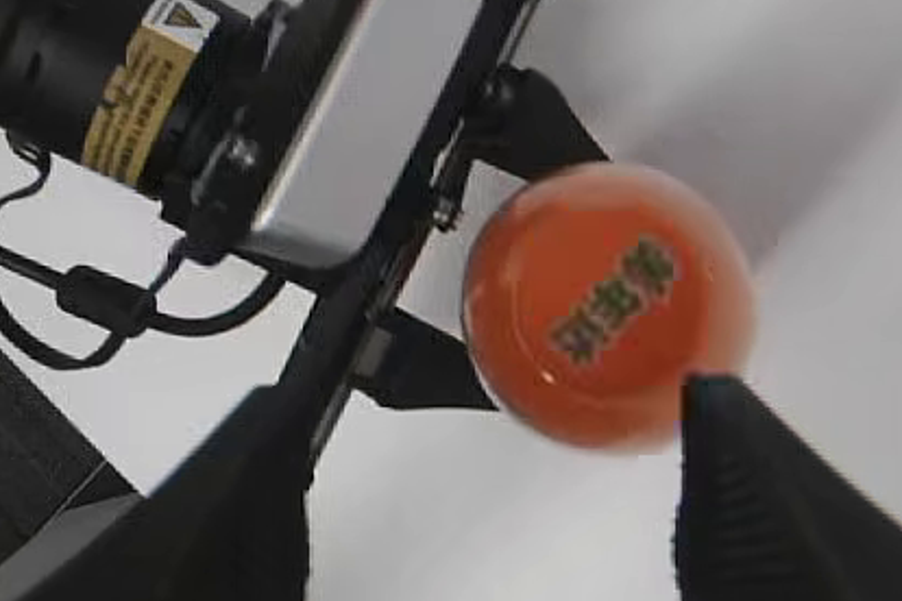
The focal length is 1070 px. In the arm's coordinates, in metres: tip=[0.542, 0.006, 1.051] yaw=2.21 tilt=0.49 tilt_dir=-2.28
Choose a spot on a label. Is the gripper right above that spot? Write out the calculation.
Label: at (138, 96)
Going straight down, the gripper lands at: (533, 399)
Error right in the image ≈ -0.100 m
Error up in the image ≈ 0.067 m
Image right, in the arm's axes = (cos(yaw), sin(yaw)) = (cos(2.21), sin(2.21)) = (-0.597, 0.803)
Image up, in the arm's axes = (-sin(yaw), cos(yaw)) = (-0.803, -0.597)
Move = error right · image right + error up · image up = -0.100 · (-0.597, 0.803) + 0.067 · (-0.803, -0.597) = (0.006, -0.120) m
New position = tip + move = (0.542, 0.006) + (0.006, -0.120) = (0.548, -0.114) m
Distance to move = √(0.006² + (-0.120)²) = 0.120 m
Lined up (within 0.02 m)? 0.120 ≥ 0.02, so no
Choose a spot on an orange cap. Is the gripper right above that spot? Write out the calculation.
Orange cap: at (608, 281)
Going straight down, the gripper lands at: (533, 399)
Error right in the image ≈ 0.013 m
Error up in the image ≈ 0.021 m
Image right, in the arm's axes = (cos(yaw), sin(yaw)) = (cos(2.21), sin(2.21)) = (-0.597, 0.803)
Image up, in the arm's axes = (-sin(yaw), cos(yaw)) = (-0.803, -0.597)
Move = error right · image right + error up · image up = 0.013 · (-0.597, 0.803) + 0.021 · (-0.803, -0.597) = (-0.025, -0.002) m
New position = tip + move = (0.542, 0.006) + (-0.025, -0.002) = (0.517, 0.004) m
Distance to move = √((-0.025)² + (-0.002)²) = 0.025 m
Lined up (within 0.02 m)? 0.025 ≥ 0.02, so no
